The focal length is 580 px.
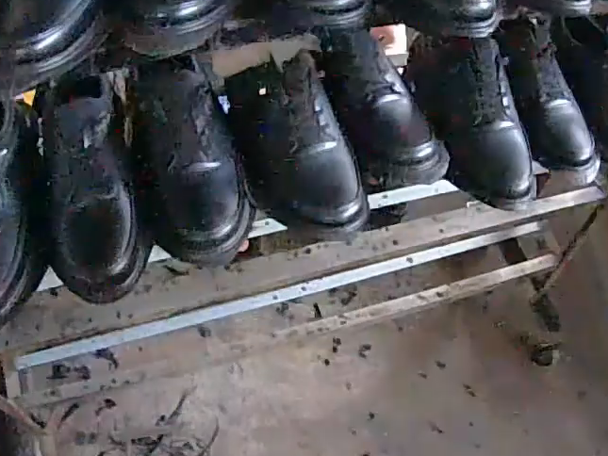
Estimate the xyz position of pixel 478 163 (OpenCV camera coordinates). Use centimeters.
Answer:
(20.1, -7.6, 64.6)

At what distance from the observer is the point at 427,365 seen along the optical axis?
4.340 feet

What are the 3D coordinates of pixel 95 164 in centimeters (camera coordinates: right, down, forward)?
(-21.8, -6.7, 57.3)

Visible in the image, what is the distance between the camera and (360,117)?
639 mm

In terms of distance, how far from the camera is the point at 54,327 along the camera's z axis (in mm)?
987

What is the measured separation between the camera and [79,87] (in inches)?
23.39

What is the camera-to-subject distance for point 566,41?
74.1 cm

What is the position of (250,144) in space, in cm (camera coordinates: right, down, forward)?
(-5.8, -9.0, 62.0)

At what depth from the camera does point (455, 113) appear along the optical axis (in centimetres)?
65.8

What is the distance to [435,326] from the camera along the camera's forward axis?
53.44 inches

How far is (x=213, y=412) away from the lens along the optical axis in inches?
48.97

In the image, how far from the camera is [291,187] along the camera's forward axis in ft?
2.039
